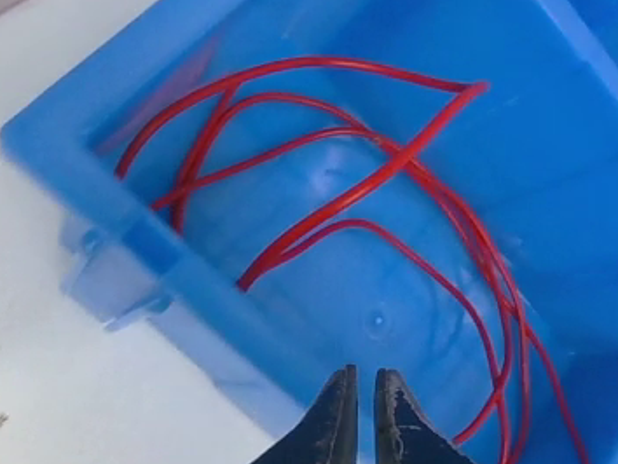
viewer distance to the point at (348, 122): 297 millimetres
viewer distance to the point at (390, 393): 124 millimetres
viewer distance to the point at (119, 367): 246 millimetres
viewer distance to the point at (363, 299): 286 millimetres
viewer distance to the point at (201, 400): 255 millimetres
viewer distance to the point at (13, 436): 228 millimetres
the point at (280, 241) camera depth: 264 millimetres
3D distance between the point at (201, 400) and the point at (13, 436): 64 millimetres
